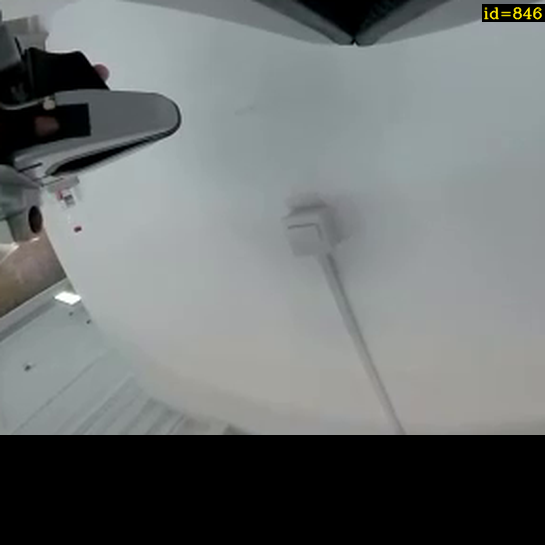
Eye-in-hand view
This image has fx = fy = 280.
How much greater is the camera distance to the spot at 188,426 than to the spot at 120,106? 157.6 centimeters
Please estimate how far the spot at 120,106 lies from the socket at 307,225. 40.1 centimeters
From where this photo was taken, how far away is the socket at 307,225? 52.3 centimeters
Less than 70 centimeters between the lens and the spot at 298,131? yes
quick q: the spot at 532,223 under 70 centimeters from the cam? yes
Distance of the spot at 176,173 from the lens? 73.4 centimeters
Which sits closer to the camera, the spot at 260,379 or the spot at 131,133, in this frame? the spot at 131,133
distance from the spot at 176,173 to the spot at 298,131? 37.0 centimeters
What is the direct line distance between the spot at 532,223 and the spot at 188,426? 219.4 centimeters
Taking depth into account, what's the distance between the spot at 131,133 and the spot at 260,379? 100.3 centimeters
